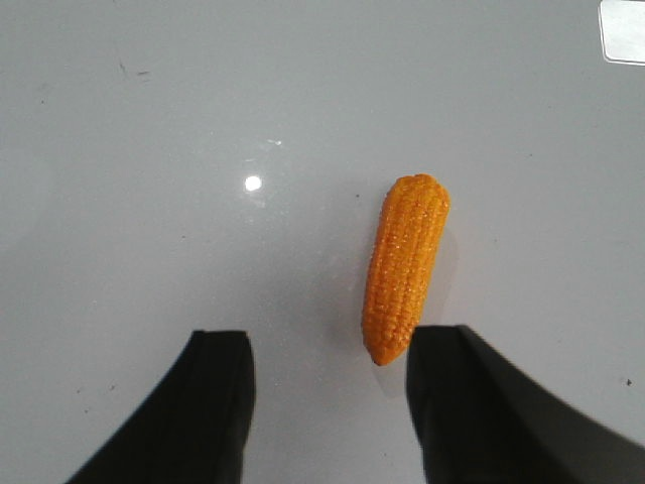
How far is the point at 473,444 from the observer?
7.9cm

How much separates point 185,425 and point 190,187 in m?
0.34

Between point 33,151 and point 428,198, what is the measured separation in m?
0.34

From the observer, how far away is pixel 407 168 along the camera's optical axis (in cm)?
40.3

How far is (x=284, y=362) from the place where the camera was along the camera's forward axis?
34.3cm

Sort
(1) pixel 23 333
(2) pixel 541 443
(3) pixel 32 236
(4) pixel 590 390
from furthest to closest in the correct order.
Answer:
(3) pixel 32 236 → (1) pixel 23 333 → (4) pixel 590 390 → (2) pixel 541 443

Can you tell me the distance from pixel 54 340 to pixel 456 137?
1.131ft

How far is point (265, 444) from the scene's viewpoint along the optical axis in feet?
1.05

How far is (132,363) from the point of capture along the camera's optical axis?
34.8cm

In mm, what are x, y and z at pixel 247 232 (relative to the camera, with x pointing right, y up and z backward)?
(-56, -2, -387)

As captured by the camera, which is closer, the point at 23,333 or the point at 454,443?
the point at 454,443

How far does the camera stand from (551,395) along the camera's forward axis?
0.08 metres

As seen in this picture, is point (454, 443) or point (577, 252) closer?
point (454, 443)

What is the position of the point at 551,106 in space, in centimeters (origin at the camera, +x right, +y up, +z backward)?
(19.5, 10.4, -42.1)

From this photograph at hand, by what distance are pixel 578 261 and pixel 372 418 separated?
187 millimetres

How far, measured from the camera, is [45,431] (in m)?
0.33

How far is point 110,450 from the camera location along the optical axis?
0.246 feet

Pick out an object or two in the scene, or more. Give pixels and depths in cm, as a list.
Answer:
- corn (405,264): 32.7 cm
